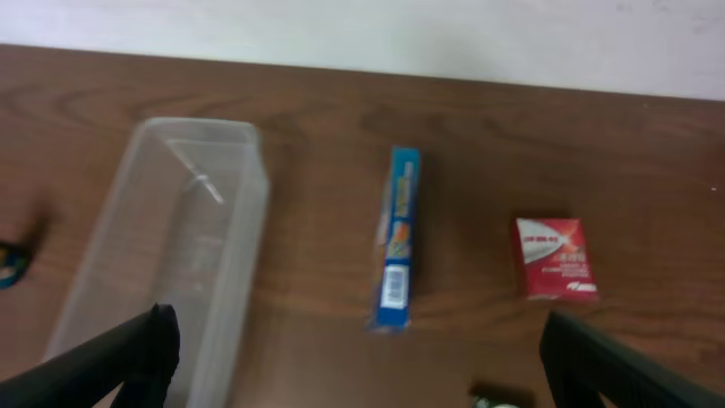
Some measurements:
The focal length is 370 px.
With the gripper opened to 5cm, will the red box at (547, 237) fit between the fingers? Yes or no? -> No
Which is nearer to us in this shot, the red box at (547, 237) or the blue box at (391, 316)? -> blue box
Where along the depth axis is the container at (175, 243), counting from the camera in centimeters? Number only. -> 43.9
